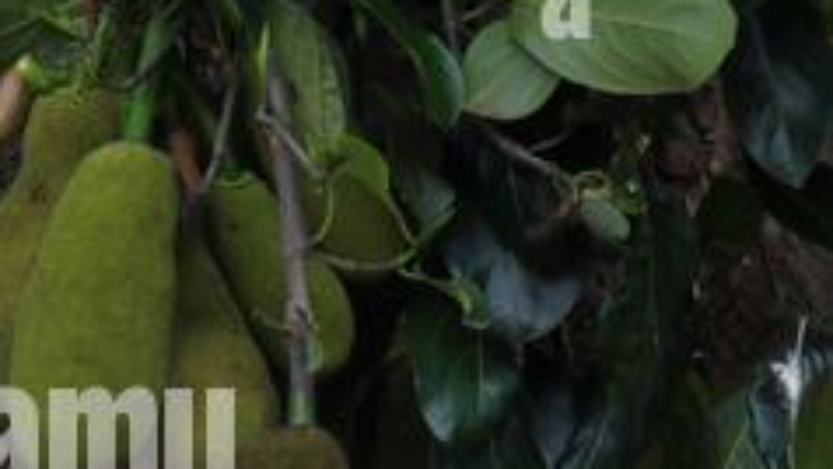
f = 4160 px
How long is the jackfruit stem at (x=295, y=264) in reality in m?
0.20 metres
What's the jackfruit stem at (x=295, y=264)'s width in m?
0.01 metres
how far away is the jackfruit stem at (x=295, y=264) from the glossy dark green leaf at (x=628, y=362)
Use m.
0.30 metres
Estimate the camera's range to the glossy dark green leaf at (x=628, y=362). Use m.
2.48 metres
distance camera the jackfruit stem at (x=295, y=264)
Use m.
2.26 metres
